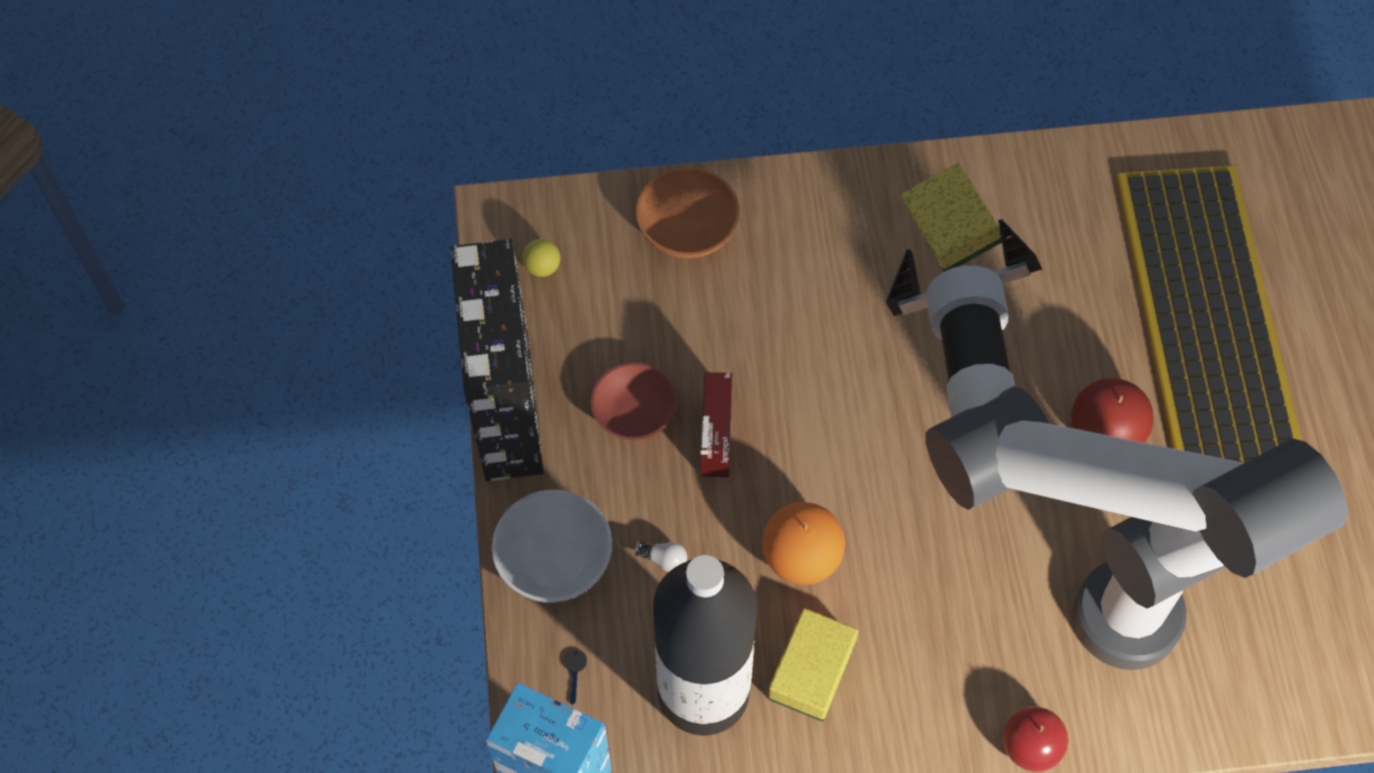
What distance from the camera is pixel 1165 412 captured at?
1.949 metres

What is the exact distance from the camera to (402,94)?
3.214 meters

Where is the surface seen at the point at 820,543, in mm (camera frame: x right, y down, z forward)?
(128, 150, 1819)

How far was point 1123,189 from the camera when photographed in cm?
206.3

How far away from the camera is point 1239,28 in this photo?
3.269 meters

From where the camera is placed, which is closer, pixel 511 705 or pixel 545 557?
pixel 511 705

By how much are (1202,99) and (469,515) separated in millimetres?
1411

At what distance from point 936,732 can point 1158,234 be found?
23.74 inches

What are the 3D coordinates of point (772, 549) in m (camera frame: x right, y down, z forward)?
(0.082, 0.157, 1.829)

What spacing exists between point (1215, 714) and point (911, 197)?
573mm

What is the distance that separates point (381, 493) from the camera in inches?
113.53

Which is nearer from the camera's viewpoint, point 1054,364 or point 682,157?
point 1054,364

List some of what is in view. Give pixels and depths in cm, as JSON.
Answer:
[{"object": "keyboard", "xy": [1206, 312], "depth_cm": 199.1}, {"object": "ball", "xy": [541, 257], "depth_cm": 200.0}]

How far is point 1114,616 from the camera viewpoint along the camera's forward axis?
1795 millimetres

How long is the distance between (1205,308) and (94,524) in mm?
1699

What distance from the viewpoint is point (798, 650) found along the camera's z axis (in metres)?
1.806

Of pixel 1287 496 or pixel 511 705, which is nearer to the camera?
pixel 1287 496

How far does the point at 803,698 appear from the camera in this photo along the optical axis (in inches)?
70.27
